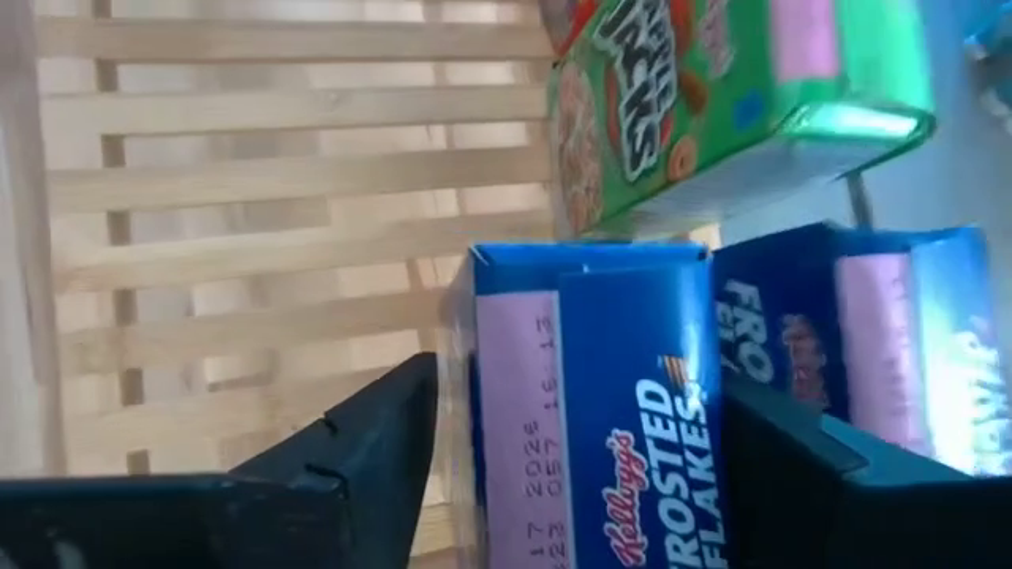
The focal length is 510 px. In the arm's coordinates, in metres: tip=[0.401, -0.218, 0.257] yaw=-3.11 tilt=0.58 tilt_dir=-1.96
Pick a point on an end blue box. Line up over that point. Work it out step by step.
End blue box: at (593, 427)
Where the gripper would land: (563, 371)
Offset right in the picture ~ -0.006 m (measured in the arm's xy plane; from this camera angle, the point appears right of the landing spot)
Offset up in the picture ~ -0.008 m
Picture right, in the arm's axes = (cos(yaw), sin(yaw)) = (cos(-3.11), sin(-3.11)) = (-1.000, -0.032)
Picture up, in the arm's axes = (-sin(yaw), cos(yaw)) = (0.032, -1.000)
Move = offset right * picture right + offset up * picture up = -0.006 * (-1.000, -0.032) + (-0.008) * (0.032, -1.000) = (0.006, 0.008) m
Target = tip + move = (0.401, -0.218) + (0.006, 0.008) = (0.407, -0.210) m
Length of the move = sqrt(0.006**2 + 0.008**2) = 0.010 m
Lined up already (within 0.02 m)? 0.010 < 0.02, so yes
